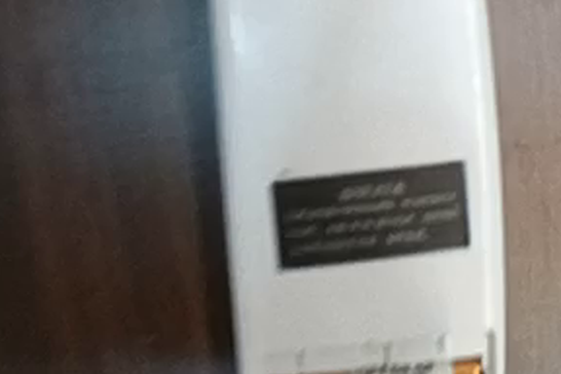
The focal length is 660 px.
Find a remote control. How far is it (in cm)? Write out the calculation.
Pixel: (355, 92)
Endpoints: (223, 172), (499, 151)
Span in the image = √((499 − 223)² + (172 − 151)²) = 277 px
Actual span ≈ 5.0 cm
Distance from the camera = focal length × actual span / span in the image = 660 × 5.0 / 277 = 11.9 cm
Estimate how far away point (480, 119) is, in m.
0.11
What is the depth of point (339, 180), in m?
0.11
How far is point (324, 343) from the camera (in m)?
0.11
